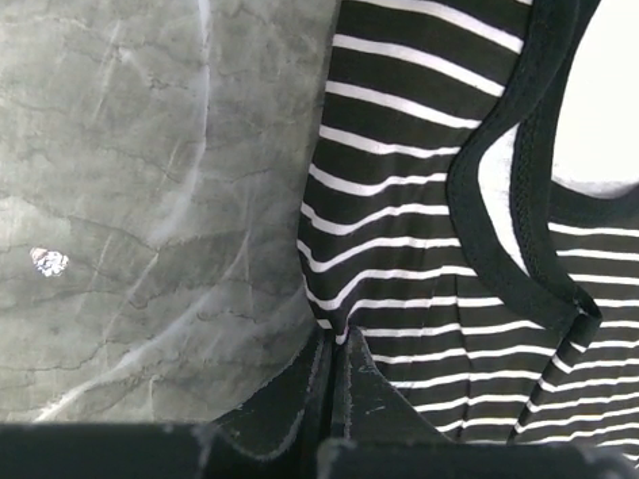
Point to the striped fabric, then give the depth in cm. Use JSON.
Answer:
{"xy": [417, 215], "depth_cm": 14.3}

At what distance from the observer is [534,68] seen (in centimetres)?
13.4

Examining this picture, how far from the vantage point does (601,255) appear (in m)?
0.18

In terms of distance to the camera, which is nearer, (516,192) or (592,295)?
(516,192)

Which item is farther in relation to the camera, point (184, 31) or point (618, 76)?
point (618, 76)

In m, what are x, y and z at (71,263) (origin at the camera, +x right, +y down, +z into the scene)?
(-0.054, 0.005, 0.119)

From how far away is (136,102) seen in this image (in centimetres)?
11.2

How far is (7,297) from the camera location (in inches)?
4.60

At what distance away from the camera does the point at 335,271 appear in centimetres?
13.5

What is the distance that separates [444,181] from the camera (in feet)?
0.47

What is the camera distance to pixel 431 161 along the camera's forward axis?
0.453ft

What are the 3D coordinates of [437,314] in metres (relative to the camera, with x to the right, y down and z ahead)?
(0.036, 0.023, 0.158)

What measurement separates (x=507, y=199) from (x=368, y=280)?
0.157 ft

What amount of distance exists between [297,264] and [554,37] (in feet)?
0.29

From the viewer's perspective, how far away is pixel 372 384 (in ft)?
0.32

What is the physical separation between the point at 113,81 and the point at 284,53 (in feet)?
0.12

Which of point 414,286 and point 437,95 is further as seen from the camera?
point 414,286
